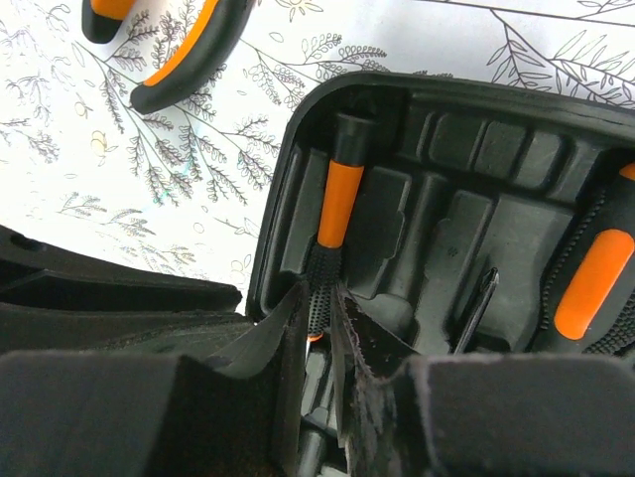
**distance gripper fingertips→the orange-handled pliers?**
about 0.104 metres

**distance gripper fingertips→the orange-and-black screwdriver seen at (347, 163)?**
about 0.050 metres

